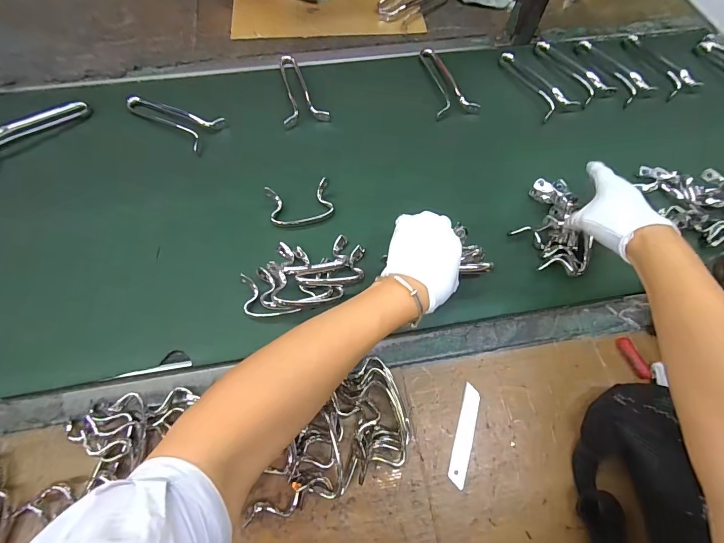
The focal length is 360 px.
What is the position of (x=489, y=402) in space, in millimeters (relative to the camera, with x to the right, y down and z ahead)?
(146, 150, 409)

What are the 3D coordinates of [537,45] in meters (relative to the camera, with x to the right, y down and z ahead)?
(0.324, -0.417, 0.661)

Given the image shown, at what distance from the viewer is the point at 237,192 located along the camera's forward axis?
2.560 ft

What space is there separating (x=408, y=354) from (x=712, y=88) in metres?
0.722

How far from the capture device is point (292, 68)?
620 mm

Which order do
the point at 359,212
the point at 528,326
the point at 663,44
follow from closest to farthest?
the point at 528,326
the point at 359,212
the point at 663,44

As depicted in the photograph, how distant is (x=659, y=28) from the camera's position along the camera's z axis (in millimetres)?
705

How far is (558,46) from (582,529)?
765mm

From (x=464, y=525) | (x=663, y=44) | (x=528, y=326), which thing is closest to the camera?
(x=464, y=525)

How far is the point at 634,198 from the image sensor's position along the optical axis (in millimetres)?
397

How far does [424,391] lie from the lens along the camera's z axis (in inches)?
16.20

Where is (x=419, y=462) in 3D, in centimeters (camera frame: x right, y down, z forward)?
(6.1, 20.3, 38.2)

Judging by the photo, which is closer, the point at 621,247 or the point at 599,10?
the point at 621,247

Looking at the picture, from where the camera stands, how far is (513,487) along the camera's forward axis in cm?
37.7

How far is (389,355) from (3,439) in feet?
1.377

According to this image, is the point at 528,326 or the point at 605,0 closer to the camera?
the point at 528,326

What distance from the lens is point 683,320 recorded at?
11.83 inches

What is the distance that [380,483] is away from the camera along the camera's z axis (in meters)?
0.372

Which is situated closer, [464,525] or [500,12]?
[464,525]

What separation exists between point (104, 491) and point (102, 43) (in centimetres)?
75.6

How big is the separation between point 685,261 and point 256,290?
43.5 centimetres

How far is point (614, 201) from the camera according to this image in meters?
0.402

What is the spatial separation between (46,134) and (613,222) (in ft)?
2.626
